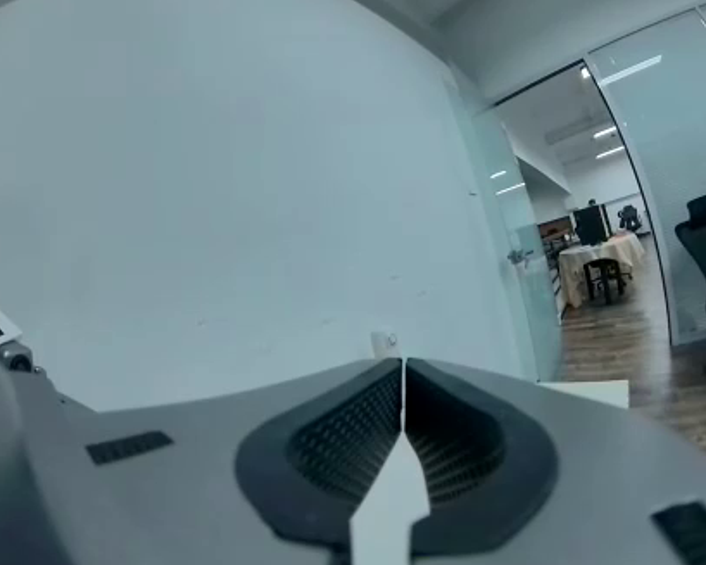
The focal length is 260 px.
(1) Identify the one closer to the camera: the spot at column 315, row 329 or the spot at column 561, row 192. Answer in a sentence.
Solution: The spot at column 315, row 329 is nearer.
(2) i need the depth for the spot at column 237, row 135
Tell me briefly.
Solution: Depth: 57 cm.
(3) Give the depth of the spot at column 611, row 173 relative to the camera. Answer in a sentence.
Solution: That's 255 cm.
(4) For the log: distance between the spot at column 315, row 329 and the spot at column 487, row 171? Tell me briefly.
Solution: About 129 cm apart.
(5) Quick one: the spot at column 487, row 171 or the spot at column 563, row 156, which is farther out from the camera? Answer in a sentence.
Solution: The spot at column 563, row 156 sits farther back.
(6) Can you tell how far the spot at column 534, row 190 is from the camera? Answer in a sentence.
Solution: I'd estimate 320 cm.
